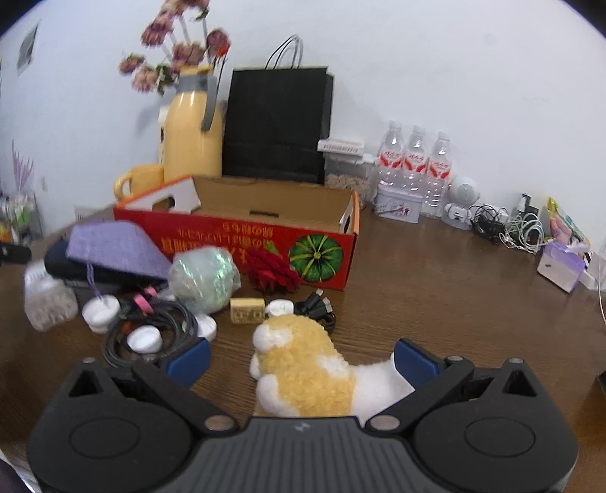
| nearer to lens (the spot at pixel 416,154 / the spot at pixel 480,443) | the spot at pixel 480,443 |
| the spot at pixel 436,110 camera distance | 22 inches |
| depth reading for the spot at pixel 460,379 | 3 inches |
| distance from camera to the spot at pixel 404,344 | 5 inches |
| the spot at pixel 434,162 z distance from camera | 23 inches |
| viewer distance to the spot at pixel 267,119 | 23 inches |
